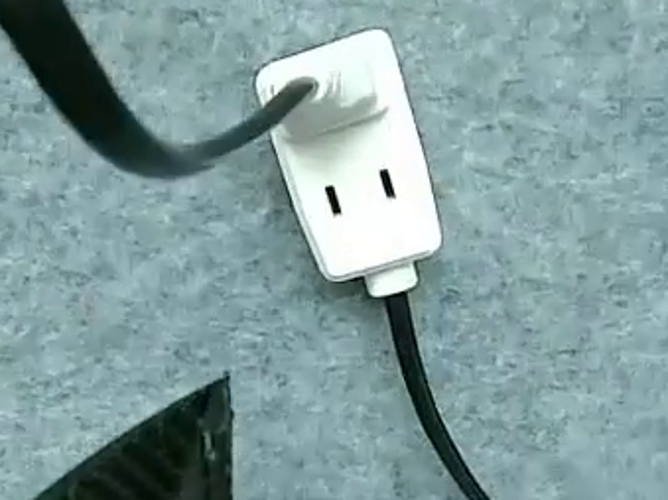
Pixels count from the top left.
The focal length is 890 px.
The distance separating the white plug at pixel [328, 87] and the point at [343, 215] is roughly 3 cm.
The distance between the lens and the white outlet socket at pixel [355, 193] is 19 cm.
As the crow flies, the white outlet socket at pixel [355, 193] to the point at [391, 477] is 8 cm.
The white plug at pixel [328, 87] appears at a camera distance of 17 cm.
